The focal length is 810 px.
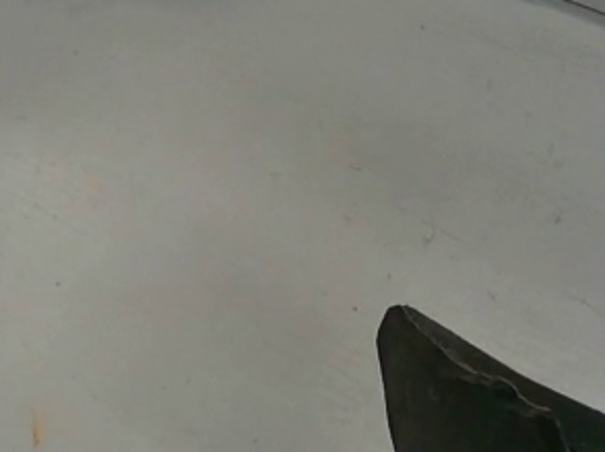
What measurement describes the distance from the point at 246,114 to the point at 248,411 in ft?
0.41

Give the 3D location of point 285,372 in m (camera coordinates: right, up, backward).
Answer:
(-0.007, -0.056, -0.308)

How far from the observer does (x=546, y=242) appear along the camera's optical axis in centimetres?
31.3

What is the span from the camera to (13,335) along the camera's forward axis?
326 millimetres

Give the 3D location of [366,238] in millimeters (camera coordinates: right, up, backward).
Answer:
(24, -5, -321)

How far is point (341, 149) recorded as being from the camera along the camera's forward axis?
1.096 feet

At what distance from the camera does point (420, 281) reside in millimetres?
313

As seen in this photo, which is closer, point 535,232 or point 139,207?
point 535,232

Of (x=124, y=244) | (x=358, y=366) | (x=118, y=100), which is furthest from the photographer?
(x=118, y=100)

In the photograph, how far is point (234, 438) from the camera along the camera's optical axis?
0.992 ft

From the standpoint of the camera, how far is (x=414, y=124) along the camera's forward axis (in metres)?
0.33

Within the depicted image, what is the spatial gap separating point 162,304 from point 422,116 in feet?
0.42

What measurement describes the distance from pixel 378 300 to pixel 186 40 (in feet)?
0.48

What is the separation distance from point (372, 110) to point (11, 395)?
0.19 metres

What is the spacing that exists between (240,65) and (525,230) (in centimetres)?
13.6

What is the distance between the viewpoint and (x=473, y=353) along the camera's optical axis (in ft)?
0.40

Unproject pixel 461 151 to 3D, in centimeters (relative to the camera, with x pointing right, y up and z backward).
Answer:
(6.1, 2.9, -32.8)

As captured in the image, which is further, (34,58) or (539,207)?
(34,58)

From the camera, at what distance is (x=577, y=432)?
92 millimetres

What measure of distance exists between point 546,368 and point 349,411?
0.07 m

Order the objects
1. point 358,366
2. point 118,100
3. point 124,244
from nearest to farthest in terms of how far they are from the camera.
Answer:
point 358,366
point 124,244
point 118,100

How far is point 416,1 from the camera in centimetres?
35.1

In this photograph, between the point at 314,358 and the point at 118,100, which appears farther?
the point at 118,100
